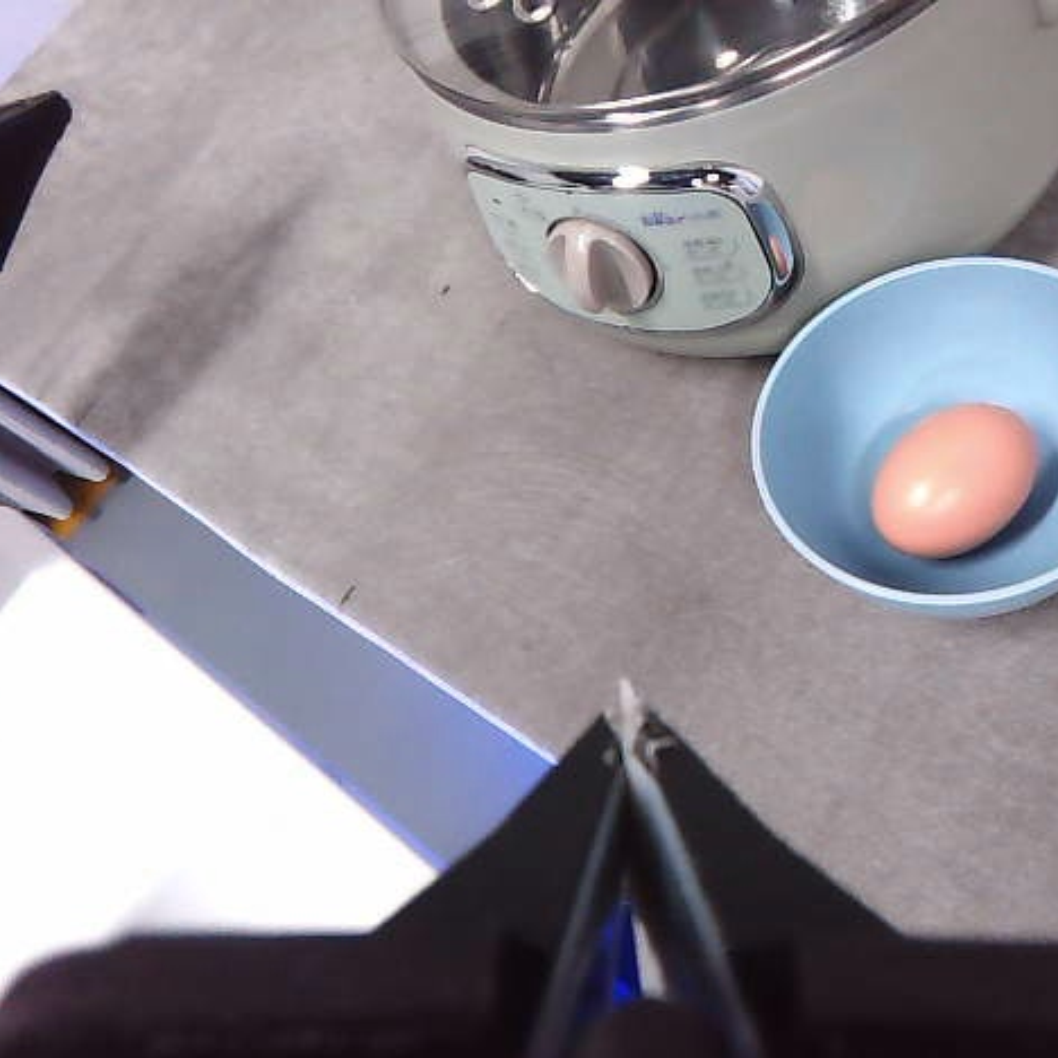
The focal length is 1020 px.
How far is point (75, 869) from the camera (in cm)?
41.9
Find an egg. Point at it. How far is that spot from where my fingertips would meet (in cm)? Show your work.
Where the fingertips would meet: pixel (629, 736), depth ~ 13.4 cm
Egg: pixel (957, 475), depth ~ 32.1 cm
Forward = object depth - fingertip depth = 32.1 - 13.4 = 18.7 cm
Right of the fingertips ~ 10.3 cm
Down from the fingertips ~ -4.6 cm
Distance = sqrt(forward**2 + right**2 + down**2) = sqrt(18.7**2 + 10.3**2 + (-4.6)**2) = 21.8 cm
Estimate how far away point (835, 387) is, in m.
0.355
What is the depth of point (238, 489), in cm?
48.2
